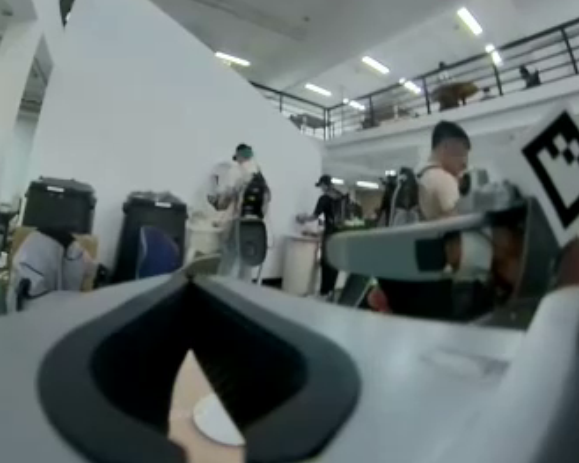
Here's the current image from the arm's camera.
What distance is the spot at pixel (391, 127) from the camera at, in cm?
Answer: 520.0 cm, roughly.
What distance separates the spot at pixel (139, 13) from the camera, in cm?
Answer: Its depth is about 220.3 cm.
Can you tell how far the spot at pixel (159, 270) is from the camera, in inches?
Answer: About 72.3 in from the camera.
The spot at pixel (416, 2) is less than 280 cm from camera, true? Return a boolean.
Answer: false
